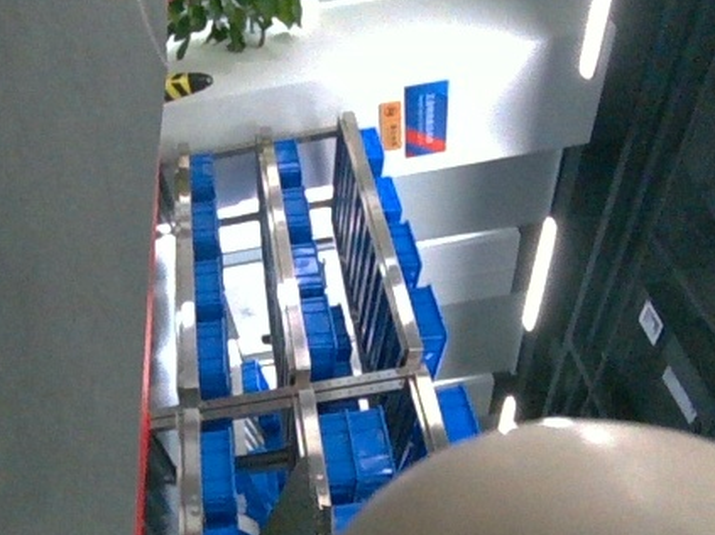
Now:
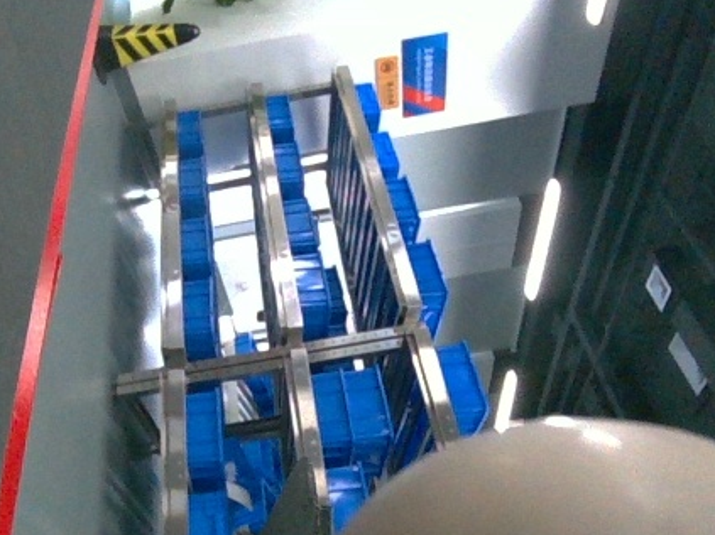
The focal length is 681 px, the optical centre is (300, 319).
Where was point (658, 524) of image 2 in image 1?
on the gripper
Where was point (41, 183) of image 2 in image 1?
[141, 362]
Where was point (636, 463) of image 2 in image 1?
on the gripper
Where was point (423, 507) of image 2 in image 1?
on the gripper
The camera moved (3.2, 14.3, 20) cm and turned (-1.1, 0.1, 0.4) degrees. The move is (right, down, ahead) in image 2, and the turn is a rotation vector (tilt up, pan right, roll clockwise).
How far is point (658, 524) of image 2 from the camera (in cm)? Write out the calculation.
Same point in image 1: it moves with the camera, so can't triangulate
Depth by eye ≈ 7.2 cm
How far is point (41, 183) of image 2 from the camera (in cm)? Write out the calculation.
Same point in image 1: (141, 362)
Lens distortion: small
Without the rotation = (141, 362) rotated by (1.1, -0.1, -0.4) degrees = (140, 350)
Shift in y = 350 − 183 = 167 px
Pixels from centre = 350 − 319 = 31 px
Depth = (focal length × move down − pixels from centre × move ahead) / shift = (681 × 14.3 − 31 × 20) / 167 = (9738.3 − 620) / 167 = 9118.3 / 167 = 54.6 cm
